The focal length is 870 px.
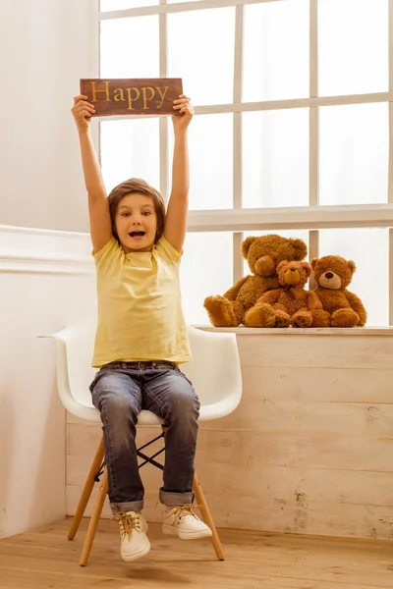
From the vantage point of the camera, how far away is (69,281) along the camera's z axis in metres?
2.81

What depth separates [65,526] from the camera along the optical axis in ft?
8.71

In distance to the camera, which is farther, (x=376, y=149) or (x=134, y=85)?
(x=376, y=149)

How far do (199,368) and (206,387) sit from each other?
0.06 m

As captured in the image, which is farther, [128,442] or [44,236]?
[44,236]

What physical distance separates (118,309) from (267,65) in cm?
112

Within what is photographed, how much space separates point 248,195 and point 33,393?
0.97 metres

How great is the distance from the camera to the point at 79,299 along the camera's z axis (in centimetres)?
287

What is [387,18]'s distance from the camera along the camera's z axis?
2.82 meters

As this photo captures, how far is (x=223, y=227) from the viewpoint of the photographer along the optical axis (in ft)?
9.63

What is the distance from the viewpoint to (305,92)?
2906 mm

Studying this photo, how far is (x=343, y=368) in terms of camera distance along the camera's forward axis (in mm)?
2504

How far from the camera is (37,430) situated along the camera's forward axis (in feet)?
8.74

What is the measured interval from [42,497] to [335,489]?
894 millimetres

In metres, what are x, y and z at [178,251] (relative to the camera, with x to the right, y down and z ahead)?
(-0.05, -0.12, 2.49)

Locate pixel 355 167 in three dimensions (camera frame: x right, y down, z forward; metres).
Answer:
(0.52, -0.41, 2.83)

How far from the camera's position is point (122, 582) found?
206 cm

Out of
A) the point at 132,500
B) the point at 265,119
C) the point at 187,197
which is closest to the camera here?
the point at 132,500

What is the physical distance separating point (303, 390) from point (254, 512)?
15.6 inches

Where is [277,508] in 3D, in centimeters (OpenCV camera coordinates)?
(24, 63, 255)

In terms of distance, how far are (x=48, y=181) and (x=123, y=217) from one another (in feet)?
2.24

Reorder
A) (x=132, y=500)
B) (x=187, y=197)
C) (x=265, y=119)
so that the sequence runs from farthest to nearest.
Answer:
(x=265, y=119), (x=187, y=197), (x=132, y=500)

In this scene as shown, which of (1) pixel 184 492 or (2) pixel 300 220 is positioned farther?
(2) pixel 300 220
